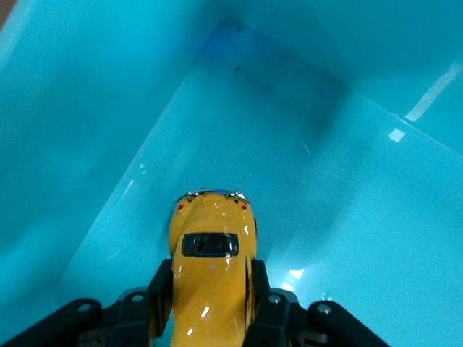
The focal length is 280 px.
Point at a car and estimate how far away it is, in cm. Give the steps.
Location: (213, 242)
Edges: (172, 268), (252, 268)
Apparent size = 252 − 172 = 80 px
Physical size ≈ 3.9 cm
Depth = focal length × physical size ÷ apparent size = 280 × 3.9 ÷ 80 = 13.7 cm
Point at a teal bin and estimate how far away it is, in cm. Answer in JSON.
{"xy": [137, 75], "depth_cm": 13.9}
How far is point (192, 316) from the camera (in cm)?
12.6
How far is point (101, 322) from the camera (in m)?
0.11
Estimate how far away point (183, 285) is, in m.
0.13
